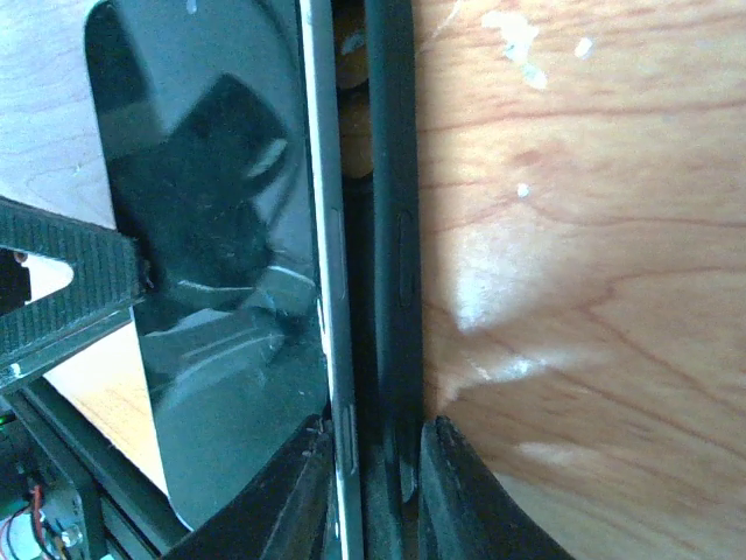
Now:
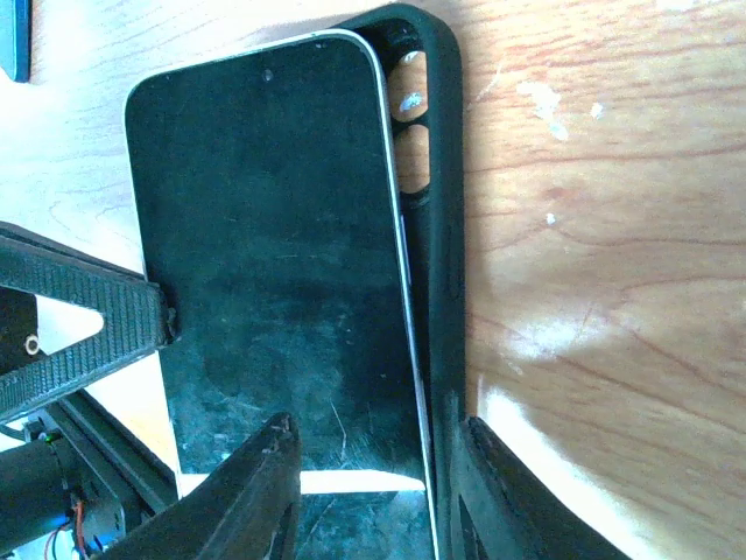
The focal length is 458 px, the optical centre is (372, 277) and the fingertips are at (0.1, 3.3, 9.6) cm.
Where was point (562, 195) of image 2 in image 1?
[537, 160]
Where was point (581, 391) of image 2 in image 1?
[555, 399]
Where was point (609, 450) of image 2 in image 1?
[585, 468]
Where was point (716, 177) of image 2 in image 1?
[736, 138]
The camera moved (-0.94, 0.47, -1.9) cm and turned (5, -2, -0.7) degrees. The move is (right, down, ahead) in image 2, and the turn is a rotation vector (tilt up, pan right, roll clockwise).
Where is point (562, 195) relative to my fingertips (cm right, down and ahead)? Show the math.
Same point in image 1: (537, 160)
Lens distortion: small
Without the rotation = (537, 160) rotated by (-5, 2, 0.7) degrees = (553, 203)
Disparity in x = 553 − 562 = -9 px, too small to triangulate
Depth ≈ 9.3 cm
Right of the camera = (x − centre x) × depth ÷ focal length = (562 − 372) × 9.3 ÷ 458 = 3.9 cm
Down from the camera = (y − centre y) × depth ÷ focal length = (195 − 277) × 9.3 ÷ 458 = -1.7 cm
Offset = (right, down, depth) − fingertips = (3.9, -1.7, 9.3) − (0.1, 3.3, 9.6) = (3.8, -5.0, -0.3) cm
Would closing now pinch that exact spot? no
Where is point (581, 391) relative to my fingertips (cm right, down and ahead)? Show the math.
Same point in image 1: (555, 399)
Lens distortion: small
Without the rotation = (555, 399) rotated by (-5, 2, 0.7) degrees = (577, 448)
Disparity in y = 448 − 391 = 57 px
Pixels from centre = 448 − 277 = 171 px
Depth = (focal length × move down − pixels from centre × move ahead) ÷ disparity = (458 × 0.47 − 171 × (-1.9)) ÷ 57 = (215.26 − (-324.9)) ÷ 57 = 540.16 ÷ 57 = 9.5 cm
Right of the camera = (x − centre x) × depth ÷ focal length = (581 − 372) × 9.5 ÷ 458 = 4.3 cm
Down from the camera = (y − centre y) × depth ÷ focal length = (391 − 277) × 9.5 ÷ 458 = 2.4 cm
Offset = (right, down, depth) − fingertips = (4.3, 2.4, 9.5) − (0.1, 3.3, 9.6) = (4.2, -0.9, -0.1) cm
Would closing now pinch that exact spot? maybe
